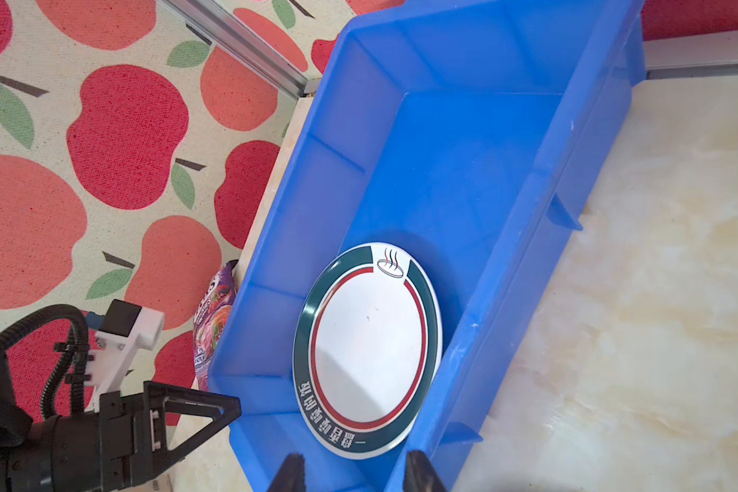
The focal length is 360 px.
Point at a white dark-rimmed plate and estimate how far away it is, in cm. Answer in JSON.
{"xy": [370, 323], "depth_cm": 33.3}
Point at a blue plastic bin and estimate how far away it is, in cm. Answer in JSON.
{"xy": [472, 105], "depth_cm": 32.6}
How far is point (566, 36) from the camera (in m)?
0.22
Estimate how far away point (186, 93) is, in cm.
53.6
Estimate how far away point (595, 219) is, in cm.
24.0
